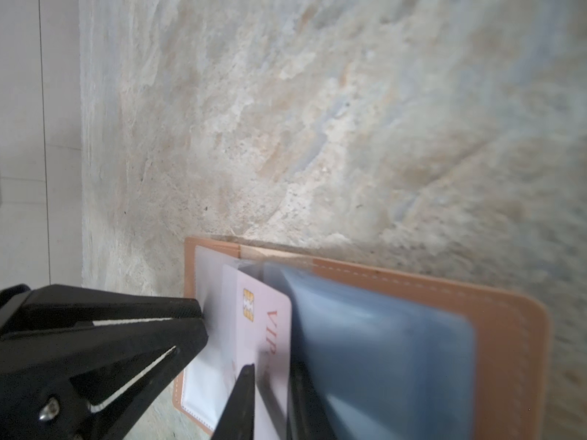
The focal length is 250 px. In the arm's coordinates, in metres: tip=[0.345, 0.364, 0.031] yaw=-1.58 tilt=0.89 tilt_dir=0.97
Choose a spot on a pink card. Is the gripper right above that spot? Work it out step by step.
Pink card: at (263, 306)
Spot straight below the gripper: (269, 379)
Error right in the image ≈ -0.002 m
Error up in the image ≈ 0.025 m
Image right, in the arm's axes = (cos(yaw), sin(yaw)) = (cos(-1.58), sin(-1.58)) = (-0.009, -1.000)
Image up, in the arm's axes = (-sin(yaw), cos(yaw)) = (1.000, -0.009)
Move = error right · image right + error up · image up = -0.002 · (-0.009, -1.000) + 0.025 · (1.000, -0.009) = (0.025, 0.002) m
Target = tip + move = (0.345, 0.364) + (0.025, 0.002) = (0.370, 0.366) m
Distance to move = √(0.025² + 0.002²) = 0.025 m
Lined up (within 0.02 m)? 0.025 ≥ 0.02, so no
